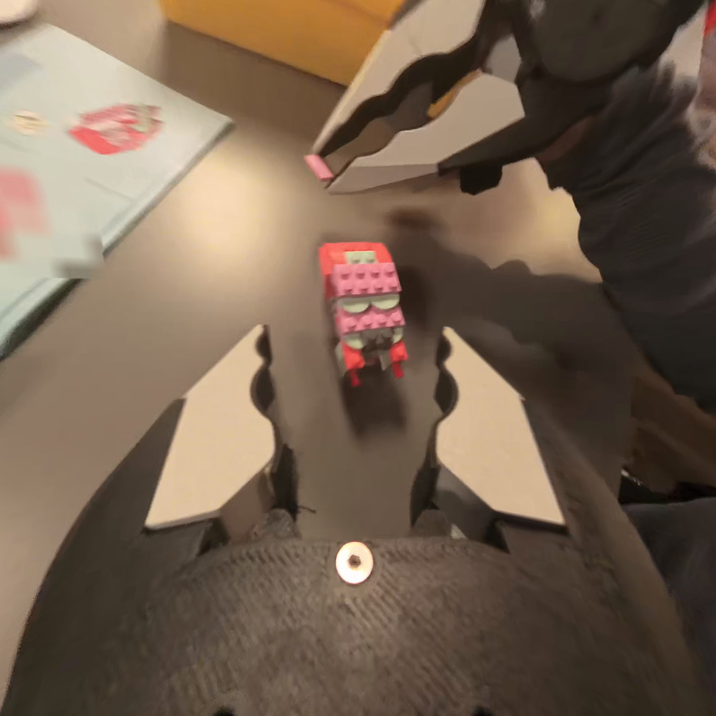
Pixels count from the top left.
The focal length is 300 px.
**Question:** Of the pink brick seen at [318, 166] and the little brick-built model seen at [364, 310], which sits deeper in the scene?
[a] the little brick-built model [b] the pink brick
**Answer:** [b]

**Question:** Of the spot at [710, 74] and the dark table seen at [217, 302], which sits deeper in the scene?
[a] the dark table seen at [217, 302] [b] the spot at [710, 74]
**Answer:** [b]

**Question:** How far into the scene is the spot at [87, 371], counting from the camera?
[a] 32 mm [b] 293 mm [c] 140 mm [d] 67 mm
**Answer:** [c]

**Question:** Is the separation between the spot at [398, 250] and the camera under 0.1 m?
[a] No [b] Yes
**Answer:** [a]

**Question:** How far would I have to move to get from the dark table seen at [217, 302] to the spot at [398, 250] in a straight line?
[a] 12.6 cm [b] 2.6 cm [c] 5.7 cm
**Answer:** [a]

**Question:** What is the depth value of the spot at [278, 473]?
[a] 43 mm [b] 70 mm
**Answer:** [b]

